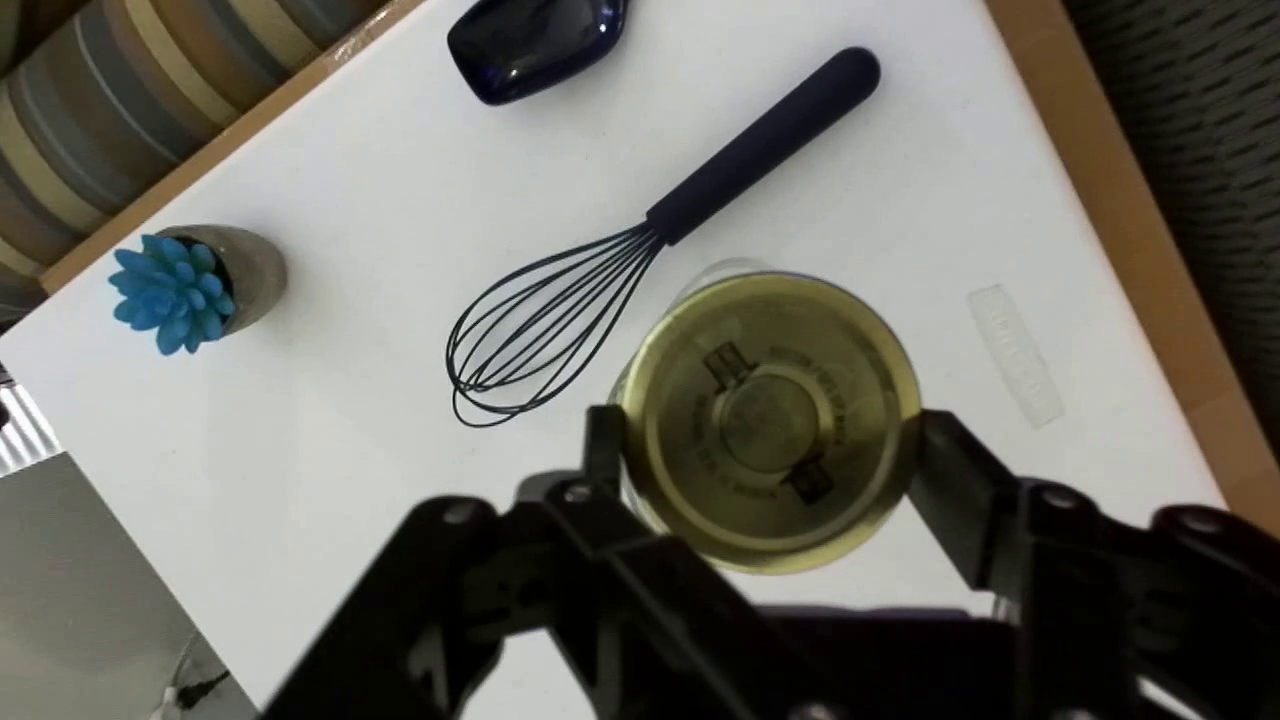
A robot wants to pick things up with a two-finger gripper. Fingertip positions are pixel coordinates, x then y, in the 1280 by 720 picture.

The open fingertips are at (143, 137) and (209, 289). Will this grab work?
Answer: No

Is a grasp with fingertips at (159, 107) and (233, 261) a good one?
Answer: No

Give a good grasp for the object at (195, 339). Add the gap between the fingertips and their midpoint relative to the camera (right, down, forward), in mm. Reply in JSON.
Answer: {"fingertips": [[170, 205], [227, 362]], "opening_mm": 86, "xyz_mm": [-233, -41, 390]}

